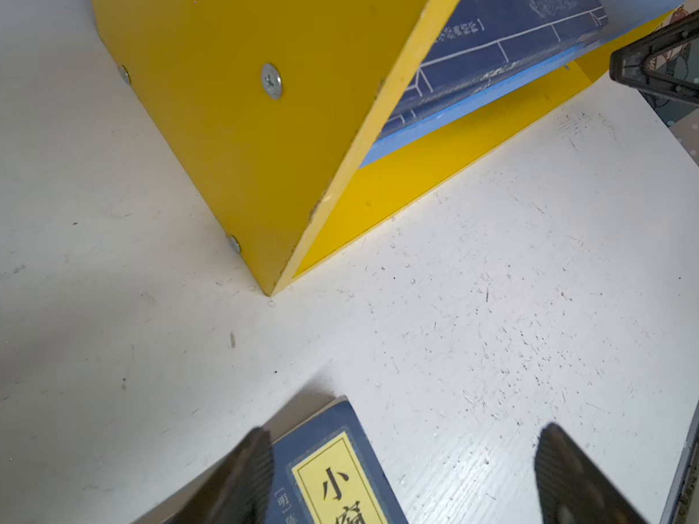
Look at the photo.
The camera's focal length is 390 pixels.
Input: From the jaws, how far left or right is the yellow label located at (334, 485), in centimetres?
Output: Probably 3.3cm left.
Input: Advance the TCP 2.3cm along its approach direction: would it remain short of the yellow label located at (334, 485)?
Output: Yes.
